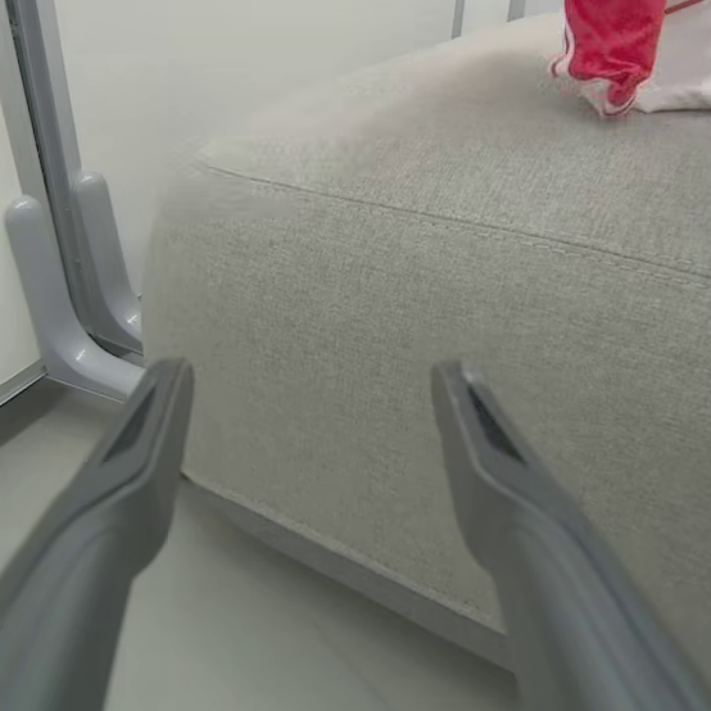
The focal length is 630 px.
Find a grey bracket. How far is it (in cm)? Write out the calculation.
Location: (84, 366)
Edge pixels: (5, 222), (110, 397)
Size in the image = sqrt((110 - 5)**2 + (397 - 222)**2) = 204 px
Real size ~ 18.8 cm
Distance from the camera = focal length * real size / size in the image = 630 * 18.8 / 204 = 58.1 cm
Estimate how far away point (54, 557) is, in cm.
6.9
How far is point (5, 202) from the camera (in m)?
0.544
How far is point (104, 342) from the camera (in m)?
0.682
